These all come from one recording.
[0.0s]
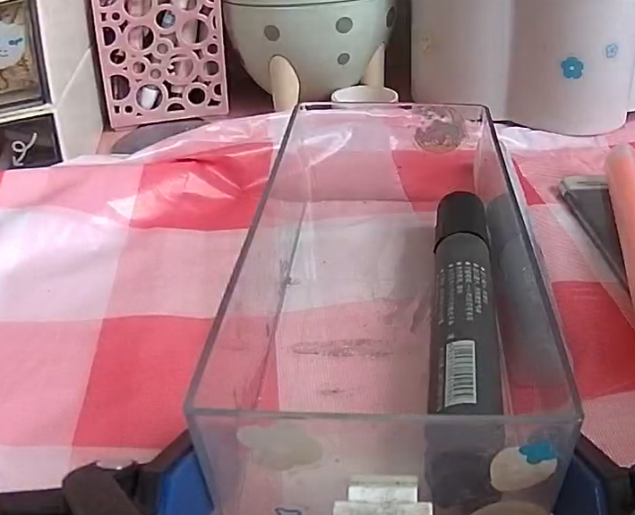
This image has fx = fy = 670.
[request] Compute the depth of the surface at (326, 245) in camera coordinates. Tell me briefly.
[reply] The surface at (326, 245) lies at roughly 24.8cm from the camera.
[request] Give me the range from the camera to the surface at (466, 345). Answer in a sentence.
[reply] The z-distance from the camera to the surface at (466, 345) is 16.4cm.
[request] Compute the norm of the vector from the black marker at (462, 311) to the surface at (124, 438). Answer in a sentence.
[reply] A string stretched from the black marker at (462, 311) to the surface at (124, 438) would measure 9.8cm.
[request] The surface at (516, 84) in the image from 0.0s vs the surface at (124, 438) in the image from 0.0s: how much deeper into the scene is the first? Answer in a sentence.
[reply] The camera's distance to the surface at (516, 84) in the image from 0.0s is greater than its distance to the surface at (124, 438) in the image from 0.0s by 15.0cm.
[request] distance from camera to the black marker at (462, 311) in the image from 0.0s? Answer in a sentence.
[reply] The camera is separated from the black marker at (462, 311) in the image from 0.0s by 18.1cm.
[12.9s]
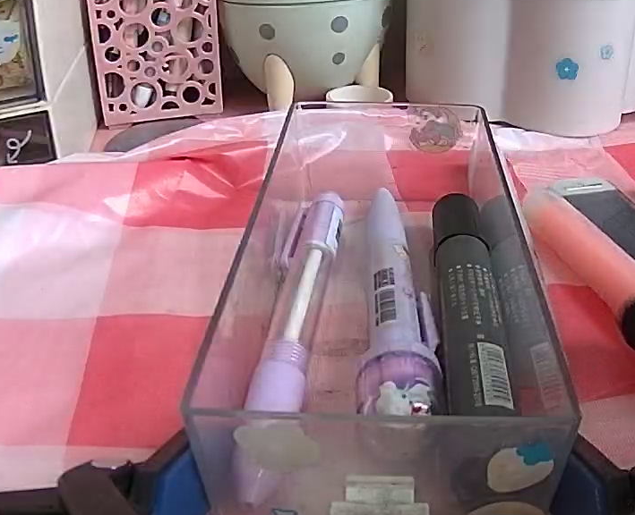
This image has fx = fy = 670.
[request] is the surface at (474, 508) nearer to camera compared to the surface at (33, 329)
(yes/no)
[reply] Yes
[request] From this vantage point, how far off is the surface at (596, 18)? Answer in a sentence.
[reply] In this image, the depth of the surface at (596, 18) is roughly 28.4cm.
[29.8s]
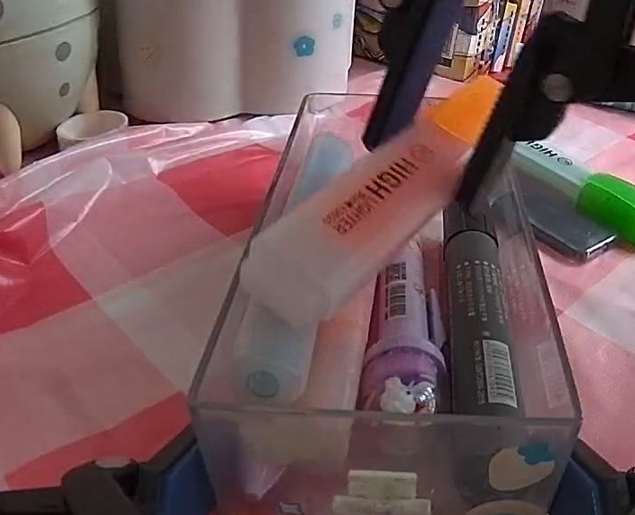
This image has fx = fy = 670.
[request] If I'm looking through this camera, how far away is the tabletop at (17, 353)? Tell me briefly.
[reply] The camera depth at the tabletop at (17, 353) is 18.7cm.
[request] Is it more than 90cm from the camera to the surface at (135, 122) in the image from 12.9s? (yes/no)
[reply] No
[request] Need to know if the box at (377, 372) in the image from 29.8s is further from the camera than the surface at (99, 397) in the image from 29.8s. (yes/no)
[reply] No
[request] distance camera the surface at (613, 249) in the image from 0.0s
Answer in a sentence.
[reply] The camera is separated from the surface at (613, 249) in the image from 0.0s by 23.4cm.
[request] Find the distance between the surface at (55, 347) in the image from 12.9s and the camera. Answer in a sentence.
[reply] The range from the camera to the surface at (55, 347) in the image from 12.9s is 19.7cm.
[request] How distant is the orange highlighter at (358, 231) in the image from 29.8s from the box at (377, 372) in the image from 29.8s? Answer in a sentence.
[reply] From the box at (377, 372) in the image from 29.8s to the orange highlighter at (358, 231) in the image from 29.8s it is 3.4cm.
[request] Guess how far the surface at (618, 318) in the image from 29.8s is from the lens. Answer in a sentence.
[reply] The surface at (618, 318) in the image from 29.8s lies at roughly 20.7cm from the camera.
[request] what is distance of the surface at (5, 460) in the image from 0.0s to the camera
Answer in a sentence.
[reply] The surface at (5, 460) in the image from 0.0s has a depth from the camera of 15.9cm.
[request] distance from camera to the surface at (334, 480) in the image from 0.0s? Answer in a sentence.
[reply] The camera depth at the surface at (334, 480) in the image from 0.0s is 12.2cm.
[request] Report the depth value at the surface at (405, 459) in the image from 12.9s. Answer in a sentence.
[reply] The depth of the surface at (405, 459) in the image from 12.9s is 11.4cm.
